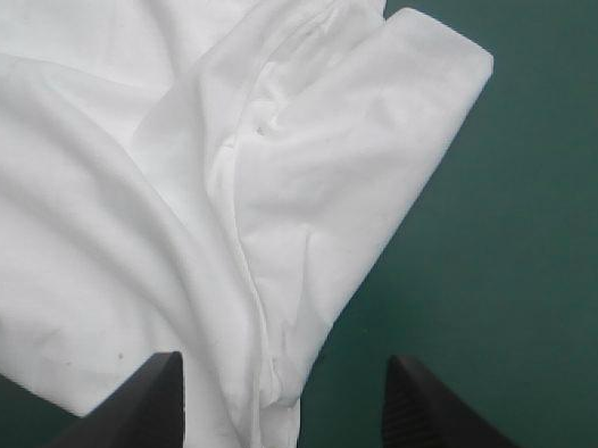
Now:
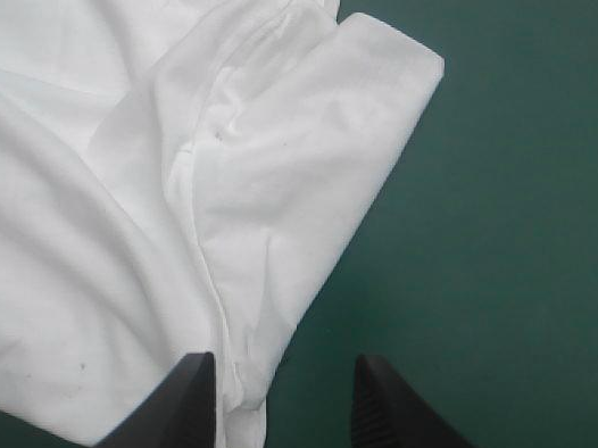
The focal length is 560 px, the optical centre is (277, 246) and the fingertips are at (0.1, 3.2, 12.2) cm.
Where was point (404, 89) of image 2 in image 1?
[451, 87]
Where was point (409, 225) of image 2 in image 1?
[451, 226]
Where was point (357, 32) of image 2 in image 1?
[405, 28]
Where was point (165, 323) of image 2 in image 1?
[202, 316]
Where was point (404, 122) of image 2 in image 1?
[450, 120]
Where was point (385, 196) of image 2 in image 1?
[429, 195]
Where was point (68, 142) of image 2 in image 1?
[113, 134]
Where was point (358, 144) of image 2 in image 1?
[403, 142]
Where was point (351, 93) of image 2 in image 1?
[397, 90]
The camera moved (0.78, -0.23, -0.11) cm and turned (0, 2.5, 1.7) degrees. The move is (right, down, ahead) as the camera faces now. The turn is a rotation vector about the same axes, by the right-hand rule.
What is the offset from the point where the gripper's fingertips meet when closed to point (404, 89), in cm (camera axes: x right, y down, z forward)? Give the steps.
Same point in image 1: (451, 87)
Lens distortion: small
Without the rotation = (451, 87) rotated by (0, -2.5, -1.7) degrees = (420, 84)
Disparity in x = 420 - 404 = 16 px
Pixels from centre = 420 - 277 = 143 px
Depth = (focal length * move right - pixels from centre * move ahead) / disparity = (560 * 0.78 - 143 * (-0.11)) / 16 = (436.8 - (-15.73)) / 16 = 452.53 / 16 = 28.3 cm
Right of the camera = (x - centre x) * depth / focal length = (404 - 277) * 28.3 / 560 = 6.4 cm
Down from the camera = (y - centre y) * depth / focal length = (89 - 246) * 28.3 / 560 = -7.9 cm
From the fingertips = (right, down, depth) - fingertips = (6.4, -7.9, 28.3) - (0.1, 3.2, 12.2) = (6.3, -11.1, 16.1) cm
Would the fingertips close on that exact spot? no
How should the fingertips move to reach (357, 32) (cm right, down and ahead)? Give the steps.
Same point in image 1: (405, 28)
Lens distortion: small
Without the rotation = (405, 28) rotated by (0, -2.5, -1.7) degrees = (373, 27)
Disparity in x = 373 - 357 = 16 px
Pixels from centre = 373 - 277 = 96 px
Depth = (focal length * move right - pixels from centre * move ahead) / disparity = (560 * 0.78 - 96 * (-0.11)) / 16 = (436.8 - (-10.56)) / 16 = 447.36 / 16 = 28.0 cm
Right of the camera = (x - centre x) * depth / focal length = (357 - 277) * 28.0 / 560 = 4.0 cm
Down from the camera = (y - centre y) * depth / focal length = (32 - 246) * 28.0 / 560 = -10.7 cm
From the fingertips = (right, down, depth) - fingertips = (4.0, -10.7, 28.0) - (0.1, 3.2, 12.2) = (3.9, -13.9, 15.8) cm
Would the fingertips close on that exact spot? no
